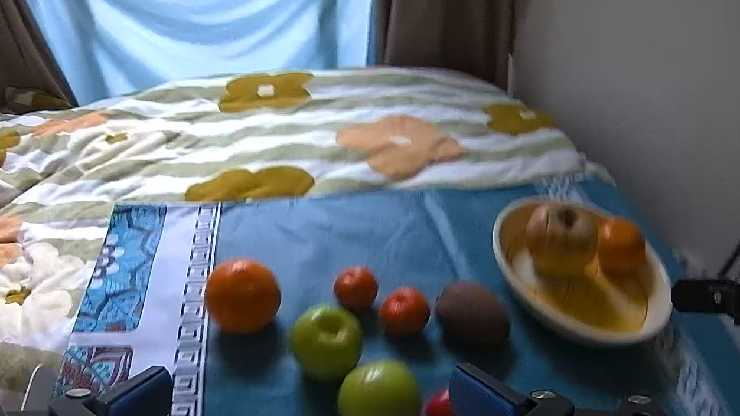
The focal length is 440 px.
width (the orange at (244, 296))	6cm.
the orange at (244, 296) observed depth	33cm.
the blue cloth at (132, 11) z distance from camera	134cm.
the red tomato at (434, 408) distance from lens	28cm.
